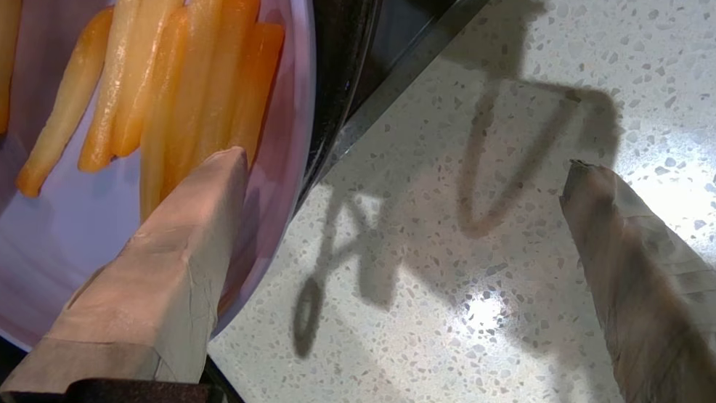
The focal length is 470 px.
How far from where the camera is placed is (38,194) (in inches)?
7.05

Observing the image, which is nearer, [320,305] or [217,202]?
[217,202]

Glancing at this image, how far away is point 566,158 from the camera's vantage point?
166 millimetres

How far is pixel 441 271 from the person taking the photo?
0.195m

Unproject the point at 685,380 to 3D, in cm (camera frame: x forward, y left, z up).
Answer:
(7.6, -5.4, -2.9)

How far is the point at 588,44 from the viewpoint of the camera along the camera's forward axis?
0.506 feet

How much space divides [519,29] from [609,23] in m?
0.028

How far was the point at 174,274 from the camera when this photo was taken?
0.082 metres

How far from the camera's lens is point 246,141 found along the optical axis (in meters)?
0.138

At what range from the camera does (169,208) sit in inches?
3.88

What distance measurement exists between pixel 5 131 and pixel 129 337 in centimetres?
16.1

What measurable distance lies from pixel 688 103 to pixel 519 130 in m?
0.053

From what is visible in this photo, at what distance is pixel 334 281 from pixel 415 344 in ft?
0.151

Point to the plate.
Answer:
[79, 237]

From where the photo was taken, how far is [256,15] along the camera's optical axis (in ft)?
0.448

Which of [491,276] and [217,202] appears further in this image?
[491,276]

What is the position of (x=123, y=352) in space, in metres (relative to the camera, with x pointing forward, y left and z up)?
(0.069, 0.035, -0.022)

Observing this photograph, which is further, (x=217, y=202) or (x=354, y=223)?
(x=354, y=223)
